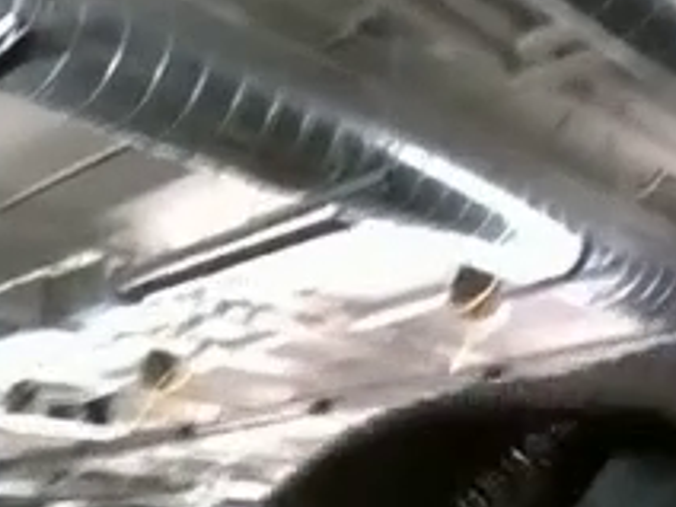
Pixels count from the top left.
1. Who's farther from the camera here, point 585,52 or point 17,479?
[A] point 17,479
[B] point 585,52
[A]
2. Compute the depth of point 652,441 in camera coordinates.
[A] 0.18m
[B] 0.02m
[C] 0.08m
[D] 0.04m
[C]
3. Which one is farther, camera-wise: point 167,97 or point 106,339?
[A] point 106,339
[B] point 167,97
[A]
4. What's the camera's distance to point 253,444?
[A] 13.23m
[B] 9.27m
[C] 6.49m
[D] 4.55m
[C]
5. I want to know how far point 502,148 is from the camera.
[A] 6.66m
[B] 3.80m
[B]
